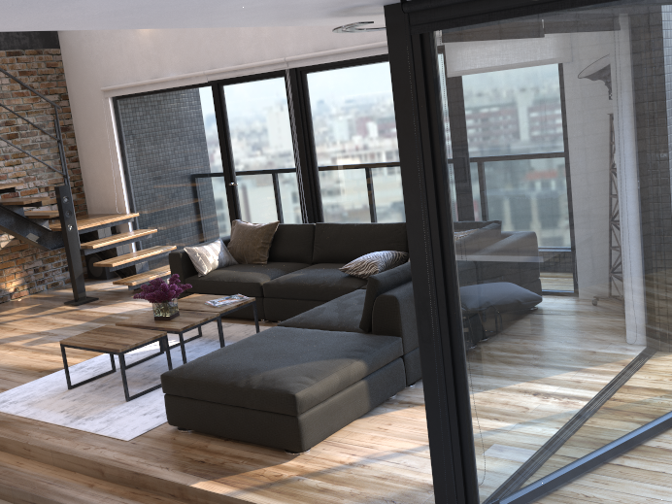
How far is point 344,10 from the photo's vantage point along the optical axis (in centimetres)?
305

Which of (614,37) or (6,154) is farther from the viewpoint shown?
(6,154)

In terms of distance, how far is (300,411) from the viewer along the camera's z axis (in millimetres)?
4276

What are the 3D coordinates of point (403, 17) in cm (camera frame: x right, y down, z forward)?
(24, -82, 302)

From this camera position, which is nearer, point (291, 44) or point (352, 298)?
point (352, 298)

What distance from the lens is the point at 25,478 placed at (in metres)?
4.71

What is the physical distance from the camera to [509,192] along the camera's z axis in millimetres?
2971

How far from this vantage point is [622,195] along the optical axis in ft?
9.00

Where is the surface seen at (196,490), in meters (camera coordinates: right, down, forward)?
(-0.67, 1.15, 4.12)

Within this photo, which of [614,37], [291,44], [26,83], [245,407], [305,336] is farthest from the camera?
[26,83]

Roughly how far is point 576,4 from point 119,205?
7.78m

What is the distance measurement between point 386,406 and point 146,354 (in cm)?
236

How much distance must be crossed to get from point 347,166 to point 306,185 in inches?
19.1

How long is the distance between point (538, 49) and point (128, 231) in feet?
24.8

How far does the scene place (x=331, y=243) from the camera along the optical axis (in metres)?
7.33

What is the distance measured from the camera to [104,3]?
2110 mm

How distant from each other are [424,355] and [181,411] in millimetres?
1992

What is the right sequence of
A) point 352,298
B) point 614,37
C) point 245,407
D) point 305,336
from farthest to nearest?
point 352,298
point 305,336
point 245,407
point 614,37

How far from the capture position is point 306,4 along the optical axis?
8.87ft

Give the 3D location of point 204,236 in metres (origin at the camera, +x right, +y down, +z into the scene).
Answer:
(-1.40, -0.16, 9.10)

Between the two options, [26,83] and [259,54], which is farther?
[26,83]

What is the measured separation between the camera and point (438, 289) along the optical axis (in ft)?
10.4

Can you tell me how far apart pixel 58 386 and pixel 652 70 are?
4.65 m
